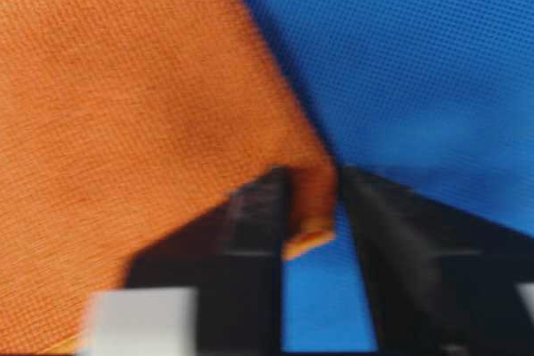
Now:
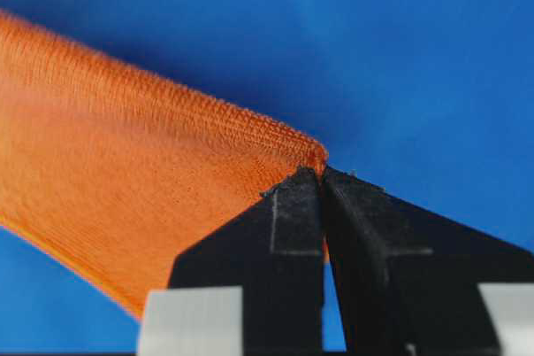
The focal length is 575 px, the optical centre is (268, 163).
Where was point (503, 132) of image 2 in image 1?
out of view
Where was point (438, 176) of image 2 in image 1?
out of view
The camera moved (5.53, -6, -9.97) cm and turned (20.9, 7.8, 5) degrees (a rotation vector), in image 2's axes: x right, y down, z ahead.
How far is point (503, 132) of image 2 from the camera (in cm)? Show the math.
Match in image 1: out of view, so can't triangulate
Depth ≈ 28.0 cm
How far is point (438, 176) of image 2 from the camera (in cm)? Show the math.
Match in image 1: out of view, so can't triangulate
Depth ≈ 27.4 cm
